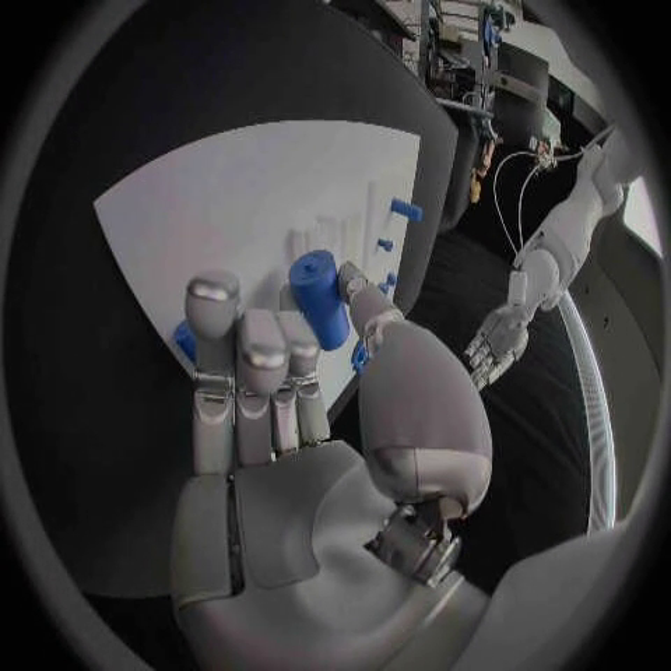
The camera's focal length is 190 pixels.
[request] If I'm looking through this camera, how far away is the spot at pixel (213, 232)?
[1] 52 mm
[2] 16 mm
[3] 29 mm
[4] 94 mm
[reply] 4
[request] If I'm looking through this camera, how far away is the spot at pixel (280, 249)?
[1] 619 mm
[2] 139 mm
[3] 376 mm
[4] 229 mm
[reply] 2
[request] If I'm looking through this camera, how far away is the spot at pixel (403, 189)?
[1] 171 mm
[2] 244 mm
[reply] 2
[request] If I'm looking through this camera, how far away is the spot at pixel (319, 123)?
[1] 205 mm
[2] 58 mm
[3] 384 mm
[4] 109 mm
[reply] 4
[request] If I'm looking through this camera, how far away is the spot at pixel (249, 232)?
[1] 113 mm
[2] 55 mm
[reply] 1
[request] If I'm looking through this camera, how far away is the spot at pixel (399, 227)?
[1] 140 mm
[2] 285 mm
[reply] 2
